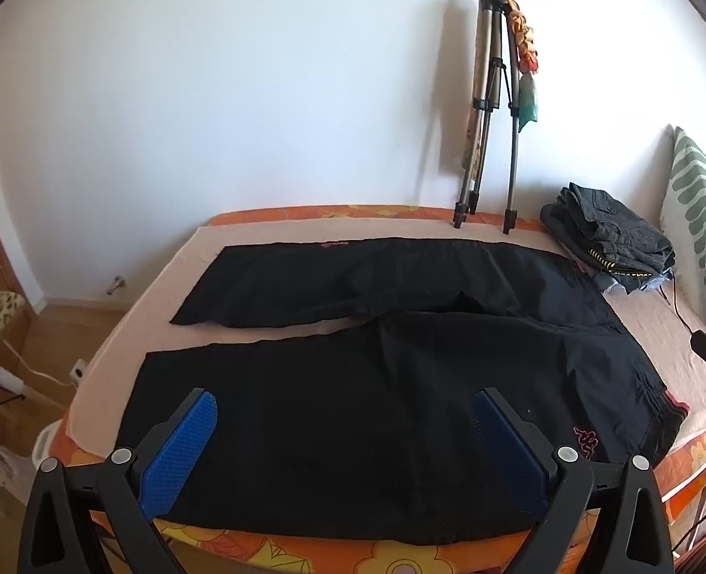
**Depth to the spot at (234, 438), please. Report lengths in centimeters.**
21.9 centimeters

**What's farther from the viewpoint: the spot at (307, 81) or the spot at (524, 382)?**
The spot at (307, 81)

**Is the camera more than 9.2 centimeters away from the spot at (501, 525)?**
Yes

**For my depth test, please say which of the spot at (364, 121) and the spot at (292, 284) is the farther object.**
The spot at (364, 121)

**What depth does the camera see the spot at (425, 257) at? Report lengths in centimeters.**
43.9 centimeters

